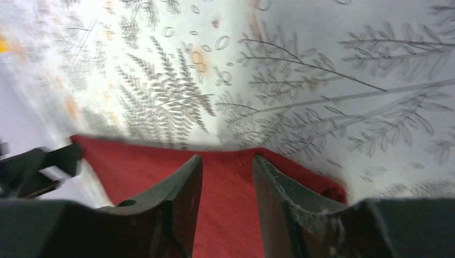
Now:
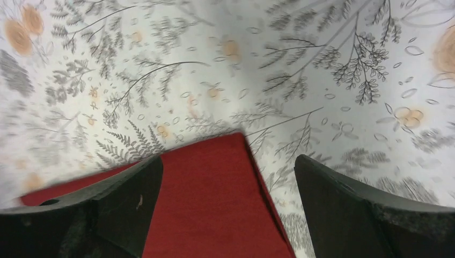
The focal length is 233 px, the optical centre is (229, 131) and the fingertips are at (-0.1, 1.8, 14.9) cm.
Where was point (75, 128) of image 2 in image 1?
[95, 44]
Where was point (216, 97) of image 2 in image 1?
out of view
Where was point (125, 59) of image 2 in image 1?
out of view
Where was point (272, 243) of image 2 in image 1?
out of view
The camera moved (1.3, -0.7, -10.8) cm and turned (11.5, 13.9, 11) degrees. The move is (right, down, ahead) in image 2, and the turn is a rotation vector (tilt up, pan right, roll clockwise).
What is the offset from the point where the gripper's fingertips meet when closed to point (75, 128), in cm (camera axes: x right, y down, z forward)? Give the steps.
Match in image 1: (95, 44)
Lens distortion: small
Without the rotation = (95, 44) rotated by (-11.5, -13.9, -11) degrees = (2, 119)
Shift in x = 2 − 75 = -73 px
Pixels from centre = 2 − 229 = -227 px
Depth = (focal length × move right − pixels from centre × move ahead) / shift = (233 × 1.3 − (-227) × (-10.8)) / (-73) = (302.9 − 2451.6) / (-73) = -2148.7 / (-73) = 29.4 cm
Right of the camera ≈ -19.7 cm
Down from the camera ≈ -0.4 cm
From the fingertips = (right, down, depth) − fingertips = (-19.7, -0.4, 29.4) − (-0.1, 1.8, 14.9) = (-19.6, -2.2, 14.5) cm
If I closed now, would that point be between the fingertips? no
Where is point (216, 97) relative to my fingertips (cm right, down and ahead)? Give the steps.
Match in image 1: out of view, so can't triangulate
Depth ≈ 20.8 cm
Right of the camera = (x − centre x) × depth / focal length = (216 − 229) × 20.8 / 233 = -1.2 cm
Down from the camera = (y − centre y) × depth / focal length = (97 − 131) × 20.8 / 233 = -3.0 cm
From the fingertips = (right, down, depth) − fingertips = (-1.2, -3.0, 20.8) − (-0.1, 1.8, 14.9) = (-1.1, -4.8, 5.9) cm
If I closed now, would that point be between the fingertips? no
